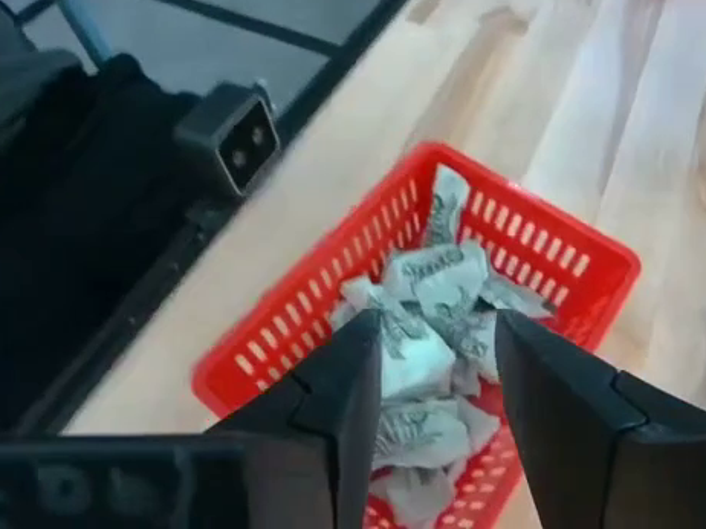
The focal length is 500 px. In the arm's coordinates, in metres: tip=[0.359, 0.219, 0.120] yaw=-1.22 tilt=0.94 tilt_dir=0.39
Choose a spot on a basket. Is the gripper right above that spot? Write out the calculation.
Basket: at (587, 253)
Where the gripper would land: (439, 443)
Offset right in the picture ≈ 0.067 m
Offset up in the picture ≈ 0.076 m
Picture right, in the arm's axes = (cos(yaw), sin(yaw)) = (cos(-1.22), sin(-1.22)) = (0.344, -0.939)
Picture up, in the arm's axes = (-sin(yaw), cos(yaw)) = (0.939, 0.344)
Move = offset right × picture right + offset up × picture up = 0.067 × (0.344, -0.939) + 0.076 × (0.939, 0.344) = (0.094, -0.037) m
Goal = tip + move = (0.359, 0.219) + (0.094, -0.037) = (0.453, 0.182) m
Length of the move = √(0.094² + (-0.037)²) = 0.101 m
Lined up (within 0.02 m)? 0.101 ≥ 0.02, so no
